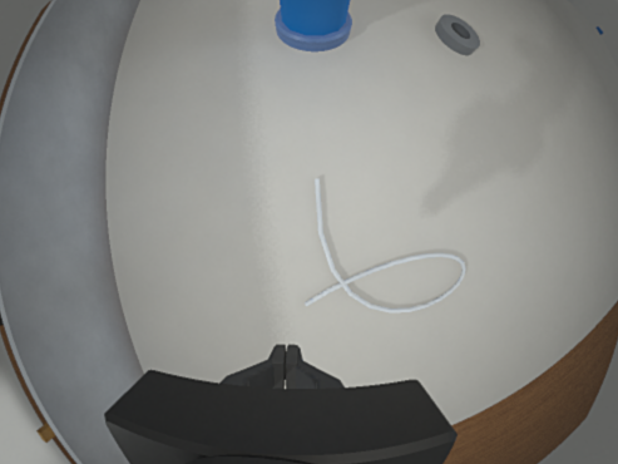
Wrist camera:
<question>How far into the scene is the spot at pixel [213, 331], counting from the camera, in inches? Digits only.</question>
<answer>8.9</answer>
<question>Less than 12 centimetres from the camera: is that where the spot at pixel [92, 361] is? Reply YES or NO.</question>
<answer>NO</answer>
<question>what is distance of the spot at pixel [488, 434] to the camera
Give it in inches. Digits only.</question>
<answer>44.7</answer>
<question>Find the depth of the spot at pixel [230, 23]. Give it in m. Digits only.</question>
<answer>0.217</answer>
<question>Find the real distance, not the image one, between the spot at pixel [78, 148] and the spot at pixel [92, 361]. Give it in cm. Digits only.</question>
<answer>25.2</answer>
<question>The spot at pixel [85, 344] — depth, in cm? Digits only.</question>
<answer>16.6</answer>
